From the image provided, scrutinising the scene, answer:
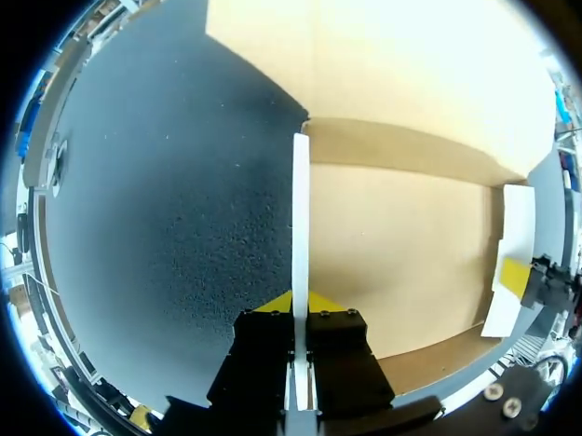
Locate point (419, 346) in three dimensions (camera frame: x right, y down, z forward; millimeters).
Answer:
(107, 107, 112)

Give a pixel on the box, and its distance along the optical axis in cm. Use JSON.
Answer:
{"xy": [402, 264], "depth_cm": 11.1}

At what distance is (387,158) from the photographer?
0.108 metres

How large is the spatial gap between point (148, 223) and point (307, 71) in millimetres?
160

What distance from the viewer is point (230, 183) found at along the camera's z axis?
116mm

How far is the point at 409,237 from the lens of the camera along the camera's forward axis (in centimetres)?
11.0

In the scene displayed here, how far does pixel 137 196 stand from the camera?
4.73 inches

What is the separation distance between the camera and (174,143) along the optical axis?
0.117 metres

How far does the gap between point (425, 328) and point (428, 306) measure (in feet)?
0.069

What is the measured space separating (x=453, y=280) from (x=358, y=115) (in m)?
0.146

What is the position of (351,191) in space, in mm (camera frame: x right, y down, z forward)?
(35, -16, 110)

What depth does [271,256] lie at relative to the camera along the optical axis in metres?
0.116

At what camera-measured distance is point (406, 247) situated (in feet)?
0.363

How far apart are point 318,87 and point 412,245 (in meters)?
0.124

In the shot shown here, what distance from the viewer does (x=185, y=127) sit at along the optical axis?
11.7 centimetres
